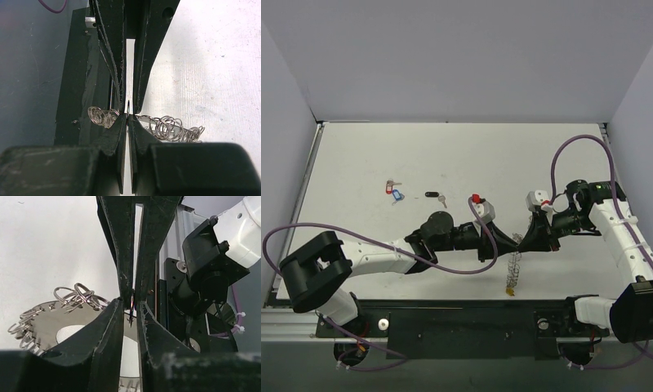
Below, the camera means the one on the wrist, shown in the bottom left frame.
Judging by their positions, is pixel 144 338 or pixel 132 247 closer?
pixel 144 338

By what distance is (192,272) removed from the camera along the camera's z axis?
32.3cm

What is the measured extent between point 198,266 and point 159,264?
15.9 cm

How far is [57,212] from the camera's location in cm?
46.9

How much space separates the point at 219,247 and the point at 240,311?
0.217 meters

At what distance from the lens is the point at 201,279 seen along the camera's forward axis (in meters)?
0.325

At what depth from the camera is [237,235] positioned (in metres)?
0.281

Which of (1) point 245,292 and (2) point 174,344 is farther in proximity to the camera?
(1) point 245,292

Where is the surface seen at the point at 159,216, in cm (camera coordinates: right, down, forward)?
(1.4, -3.9, 12.5)

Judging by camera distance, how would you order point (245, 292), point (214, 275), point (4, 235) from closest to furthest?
point (214, 275)
point (4, 235)
point (245, 292)

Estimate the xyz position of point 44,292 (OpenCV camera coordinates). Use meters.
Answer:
(-0.123, -0.002, 0.366)

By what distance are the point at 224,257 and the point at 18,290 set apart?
275mm

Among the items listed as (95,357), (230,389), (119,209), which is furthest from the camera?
(119,209)

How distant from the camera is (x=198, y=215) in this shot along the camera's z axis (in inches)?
24.74

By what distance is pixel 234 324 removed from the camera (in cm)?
44.2

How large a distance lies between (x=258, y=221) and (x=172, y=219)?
187 millimetres

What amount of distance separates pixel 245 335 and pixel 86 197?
40.9 cm

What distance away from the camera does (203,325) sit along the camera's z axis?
411 mm

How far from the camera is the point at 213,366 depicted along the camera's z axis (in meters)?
0.033

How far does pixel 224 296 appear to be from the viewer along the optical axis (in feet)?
1.109

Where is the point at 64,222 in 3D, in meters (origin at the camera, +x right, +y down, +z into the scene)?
(-0.120, -0.132, 0.461)

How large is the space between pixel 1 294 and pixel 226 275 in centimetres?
29.5

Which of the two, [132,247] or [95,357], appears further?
[132,247]
